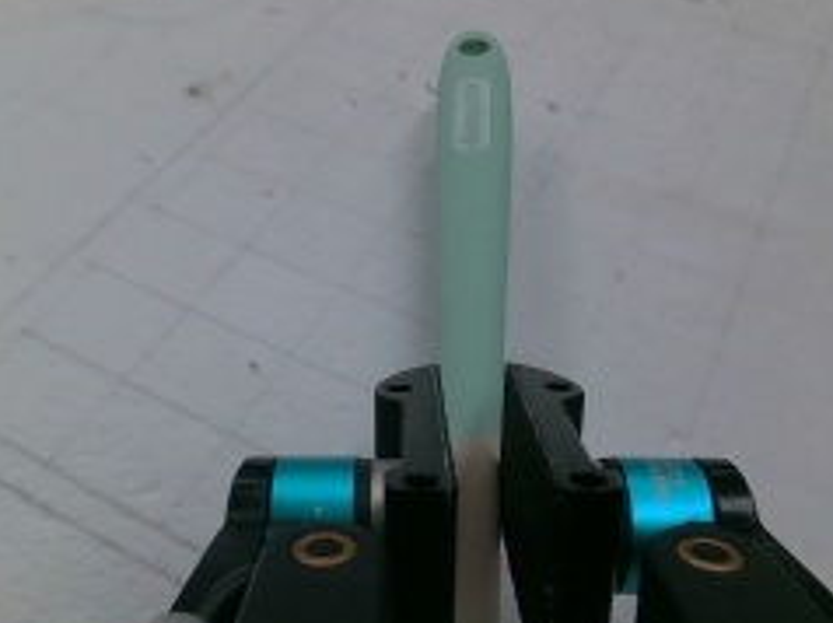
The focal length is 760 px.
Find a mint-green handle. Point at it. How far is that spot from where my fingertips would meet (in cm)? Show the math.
Where the fingertips would meet: at (464, 446), depth ~ 11.4 cm
Mint-green handle: at (474, 124), depth ~ 15.3 cm
Forward = object depth - fingertip depth = 15.3 - 11.4 = 3.9 cm
Right of the fingertips ~ 0.5 cm
Down from the fingertips ~ -6.2 cm
Straight-line distance = sqrt(forward**2 + right**2 + down**2) = sqrt(3.9**2 + 0.5**2 + (-6.2)**2) = 7.3 cm
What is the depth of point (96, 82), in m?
0.191
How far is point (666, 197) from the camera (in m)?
0.172
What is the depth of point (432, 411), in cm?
9.3
